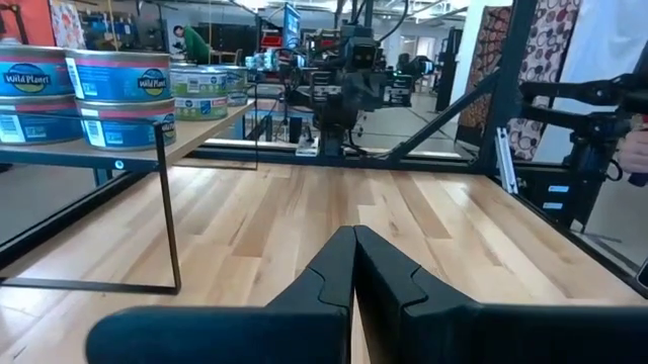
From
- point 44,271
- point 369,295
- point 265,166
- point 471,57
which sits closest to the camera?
point 369,295

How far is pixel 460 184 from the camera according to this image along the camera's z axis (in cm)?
69.0

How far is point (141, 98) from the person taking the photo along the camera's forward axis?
0.29 meters

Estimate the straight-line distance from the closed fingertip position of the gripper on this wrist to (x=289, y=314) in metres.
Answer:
0.08

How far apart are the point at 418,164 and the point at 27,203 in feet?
7.32

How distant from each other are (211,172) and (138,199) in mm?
157

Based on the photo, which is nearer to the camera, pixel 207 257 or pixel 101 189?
pixel 207 257

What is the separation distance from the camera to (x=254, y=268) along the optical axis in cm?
38.5

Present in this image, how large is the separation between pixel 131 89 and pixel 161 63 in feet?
0.13

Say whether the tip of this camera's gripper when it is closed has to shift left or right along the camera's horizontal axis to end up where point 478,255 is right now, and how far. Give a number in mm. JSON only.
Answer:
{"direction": "right", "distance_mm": 194}

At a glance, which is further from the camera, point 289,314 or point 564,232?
point 564,232

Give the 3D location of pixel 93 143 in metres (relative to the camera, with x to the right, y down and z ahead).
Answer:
(-0.217, -0.039, 0.303)

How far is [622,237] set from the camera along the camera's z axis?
2.35 metres

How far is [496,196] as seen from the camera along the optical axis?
0.64 meters

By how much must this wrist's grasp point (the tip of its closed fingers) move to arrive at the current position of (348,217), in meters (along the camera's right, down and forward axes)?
(0.025, 0.033, 0.406)

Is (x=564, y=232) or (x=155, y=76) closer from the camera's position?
(x=155, y=76)

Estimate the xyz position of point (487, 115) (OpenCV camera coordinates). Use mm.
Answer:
(371, -159, 751)

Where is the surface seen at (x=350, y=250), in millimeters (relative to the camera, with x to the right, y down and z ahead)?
(6, 17, 84)

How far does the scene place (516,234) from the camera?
1.639 ft

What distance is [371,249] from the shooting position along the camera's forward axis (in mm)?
86

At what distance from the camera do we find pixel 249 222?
0.48 metres

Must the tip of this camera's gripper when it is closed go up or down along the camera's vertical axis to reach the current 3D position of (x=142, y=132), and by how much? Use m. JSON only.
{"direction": "up", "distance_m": 0.067}

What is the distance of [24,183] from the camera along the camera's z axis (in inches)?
84.94

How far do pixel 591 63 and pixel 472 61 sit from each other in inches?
57.86

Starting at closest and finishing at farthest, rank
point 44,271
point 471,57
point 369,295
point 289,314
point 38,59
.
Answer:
1. point 289,314
2. point 369,295
3. point 38,59
4. point 44,271
5. point 471,57

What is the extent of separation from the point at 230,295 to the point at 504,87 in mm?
706

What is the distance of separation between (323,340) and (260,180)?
613 mm
